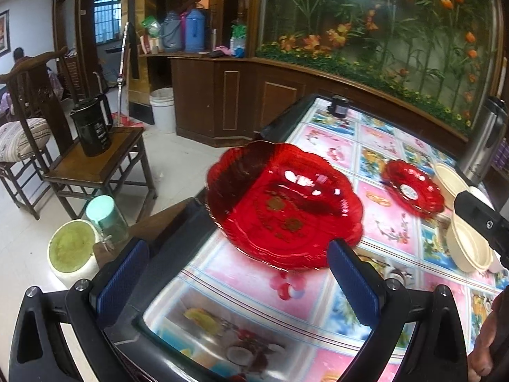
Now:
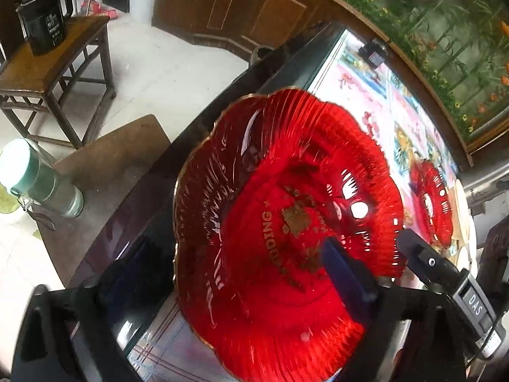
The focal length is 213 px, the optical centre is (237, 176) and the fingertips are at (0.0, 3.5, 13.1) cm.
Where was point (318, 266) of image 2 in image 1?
[295, 228]
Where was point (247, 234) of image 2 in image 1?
[248, 214]
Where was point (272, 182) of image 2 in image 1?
[260, 190]
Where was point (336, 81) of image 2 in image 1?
[304, 136]
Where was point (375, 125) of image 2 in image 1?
[340, 154]
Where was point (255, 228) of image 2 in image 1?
[252, 212]
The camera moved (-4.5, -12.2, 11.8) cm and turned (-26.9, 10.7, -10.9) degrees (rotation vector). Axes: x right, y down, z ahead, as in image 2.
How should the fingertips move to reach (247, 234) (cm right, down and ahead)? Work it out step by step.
Same point in image 1: (248, 214)
Lens distortion: small
Corrected for the turn = (248, 214) rotated by (26.9, -10.7, 10.9) degrees = (210, 109)
Shift in y = 109 - 234 = -125 px
Pixels from centre = 109 - 176 = -67 px
Depth = (focal length * move down - pixels from centre * move ahead) / shift = (213 * (-12.2) - (-67) * 11.8) / (-125) = (-2598.6 - (-790.6)) / (-125) = -1808 / (-125) = 14.5 cm
Right of the camera = (x - centre x) * depth / focal length = (247 - 237) * 14.5 / 213 = 0.7 cm
Down from the camera = (y - centre y) * depth / focal length = (234 - 176) * 14.5 / 213 = 3.9 cm
Offset = (right, down, depth) - fingertips = (0.7, 3.9, 14.5) - (0.0, 3.5, 13.1) = (0.7, 0.4, 1.4) cm
Between the fingers? maybe
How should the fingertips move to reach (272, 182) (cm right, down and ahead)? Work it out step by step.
Same point in image 1: (260, 190)
Lens distortion: small
Corrected for the turn = (260, 190) rotated by (26.9, -10.7, 10.9) degrees = (227, 86)
Shift in y = 86 - 182 = -96 px
Pixels from centre = 86 - 176 = -90 px
Depth = (focal length * move down - pixels from centre * move ahead) / shift = (213 * (-12.2) - (-90) * 11.8) / (-96) = (-2598.6 - (-1062)) / (-96) = -1536.6 / (-96) = 16.0 cm
Right of the camera = (x - centre x) * depth / focal length = (272 - 237) * 16.0 / 213 = 2.6 cm
Down from the camera = (y - centre y) * depth / focal length = (182 - 176) * 16.0 / 213 = 0.5 cm
Offset = (right, down, depth) - fingertips = (2.6, 0.5, 16.0) - (0.0, 3.5, 13.1) = (2.6, -3.0, 2.9) cm
Between the fingers? no
